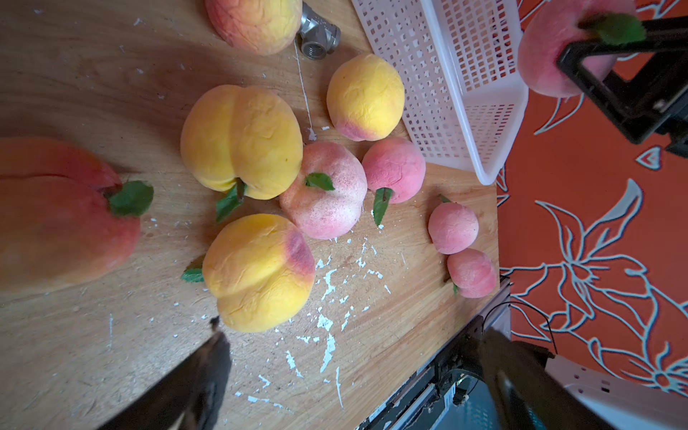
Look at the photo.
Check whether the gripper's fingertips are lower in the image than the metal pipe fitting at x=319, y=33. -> yes
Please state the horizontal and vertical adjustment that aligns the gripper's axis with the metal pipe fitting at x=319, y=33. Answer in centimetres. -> left 2.8 cm; up 12.5 cm
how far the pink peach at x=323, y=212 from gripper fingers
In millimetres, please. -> 107 mm
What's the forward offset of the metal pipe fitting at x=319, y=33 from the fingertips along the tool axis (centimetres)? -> 22.1 cm
